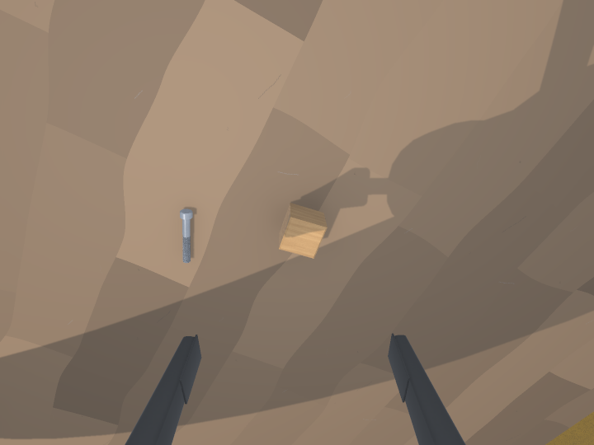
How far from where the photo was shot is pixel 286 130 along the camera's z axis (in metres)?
0.187

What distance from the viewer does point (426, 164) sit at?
0.199 meters

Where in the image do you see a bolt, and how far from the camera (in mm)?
(186, 233), 209 mm

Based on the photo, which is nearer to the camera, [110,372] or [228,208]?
[228,208]

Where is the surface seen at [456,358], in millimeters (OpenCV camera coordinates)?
(137, 117, 278)

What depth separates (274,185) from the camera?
20.2 cm

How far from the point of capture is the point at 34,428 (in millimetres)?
304

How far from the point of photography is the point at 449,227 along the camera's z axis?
0.720 ft

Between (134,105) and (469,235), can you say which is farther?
(469,235)

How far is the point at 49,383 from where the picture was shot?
0.277 metres

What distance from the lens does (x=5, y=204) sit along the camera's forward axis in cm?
20.3

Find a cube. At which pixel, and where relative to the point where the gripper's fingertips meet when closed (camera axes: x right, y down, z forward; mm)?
(302, 231), offset (4, -43, 66)

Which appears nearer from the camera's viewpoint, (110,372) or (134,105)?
(134,105)

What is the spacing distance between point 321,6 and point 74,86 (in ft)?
0.447

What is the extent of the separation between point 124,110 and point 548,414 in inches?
17.60

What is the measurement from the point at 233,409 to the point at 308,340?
0.109 meters

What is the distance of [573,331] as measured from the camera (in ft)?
0.878

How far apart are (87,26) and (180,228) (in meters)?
0.118

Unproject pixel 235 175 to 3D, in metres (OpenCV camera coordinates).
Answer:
(-0.038, -0.029, 0.198)
